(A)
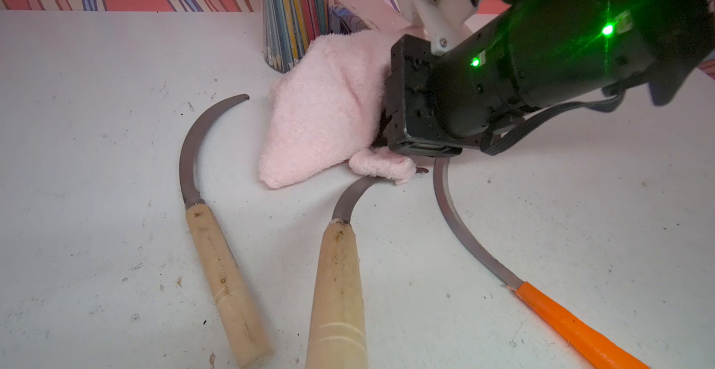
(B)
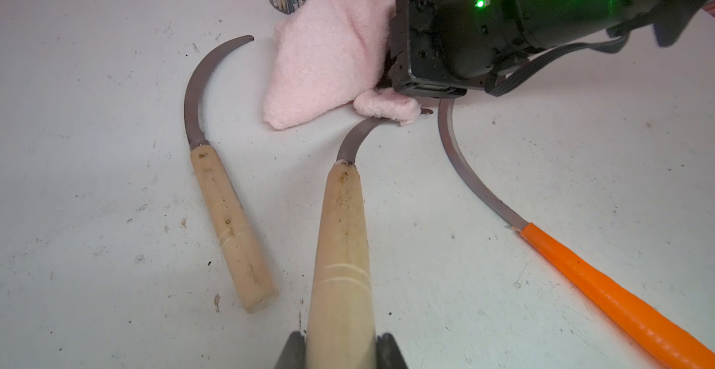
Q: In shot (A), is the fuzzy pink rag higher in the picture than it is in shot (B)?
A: no
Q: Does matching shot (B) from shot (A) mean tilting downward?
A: yes
